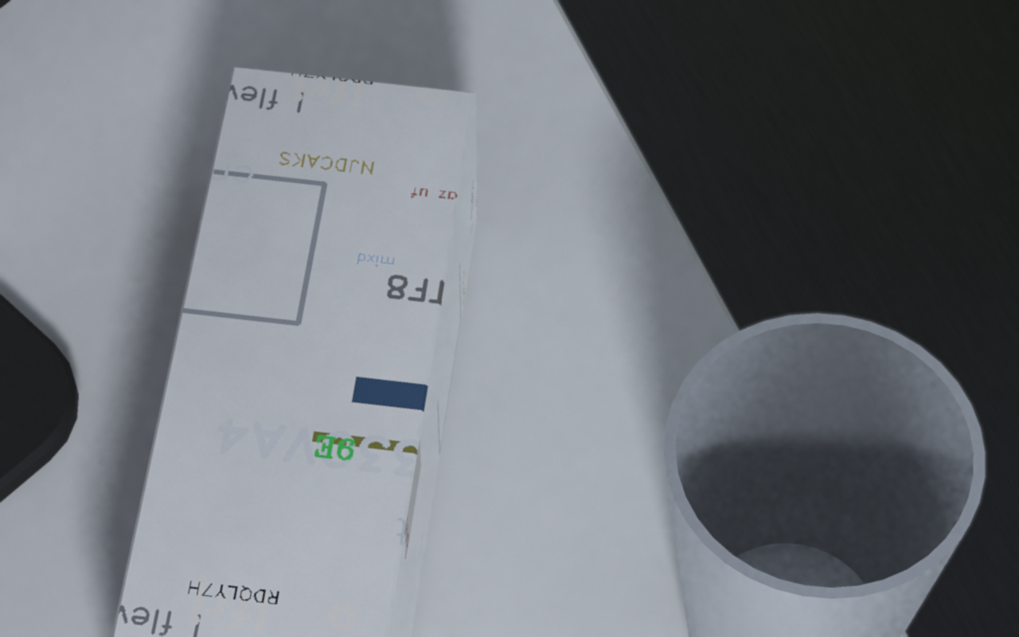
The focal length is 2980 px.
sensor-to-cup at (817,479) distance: 83.1 centimetres
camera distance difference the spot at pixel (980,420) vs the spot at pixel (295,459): 80.6 centimetres
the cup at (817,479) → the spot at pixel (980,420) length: 79.0 centimetres
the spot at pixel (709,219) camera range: 166.7 centimetres
